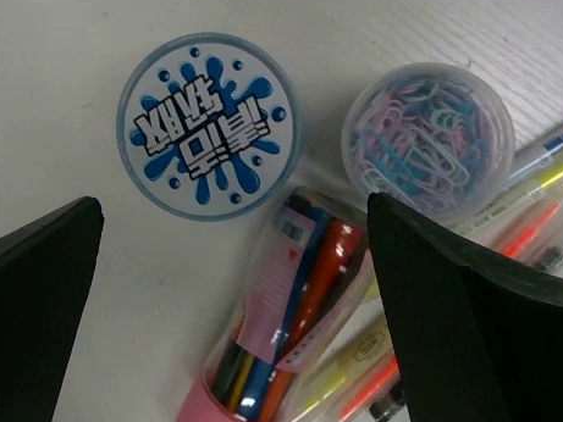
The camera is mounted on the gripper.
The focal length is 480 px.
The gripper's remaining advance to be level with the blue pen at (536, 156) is 4.6 cm.
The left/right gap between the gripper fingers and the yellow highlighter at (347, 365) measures 5.0 cm right.
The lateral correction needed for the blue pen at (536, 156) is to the right.
